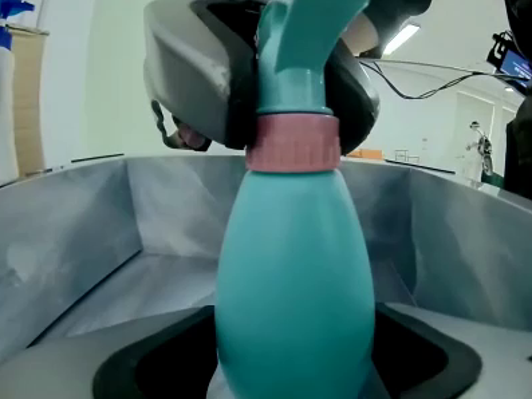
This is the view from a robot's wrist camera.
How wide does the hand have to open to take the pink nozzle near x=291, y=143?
1.3cm
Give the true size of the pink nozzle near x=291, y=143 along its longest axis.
2.0cm
